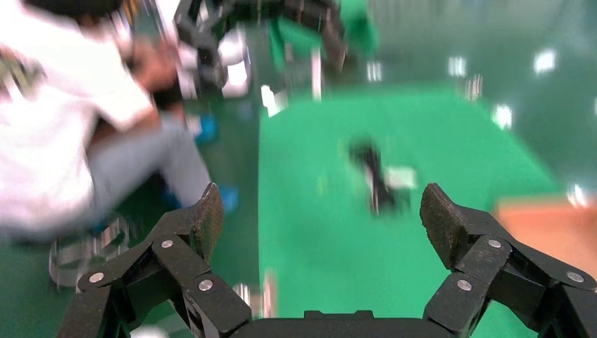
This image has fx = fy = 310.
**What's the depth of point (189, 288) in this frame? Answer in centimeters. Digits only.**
8.1

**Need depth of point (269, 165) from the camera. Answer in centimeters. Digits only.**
62.4

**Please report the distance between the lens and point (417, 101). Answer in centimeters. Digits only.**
76.7

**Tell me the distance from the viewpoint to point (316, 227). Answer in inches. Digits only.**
20.6

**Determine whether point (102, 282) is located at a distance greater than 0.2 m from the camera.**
Nope.

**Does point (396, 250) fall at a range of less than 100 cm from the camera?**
Yep.

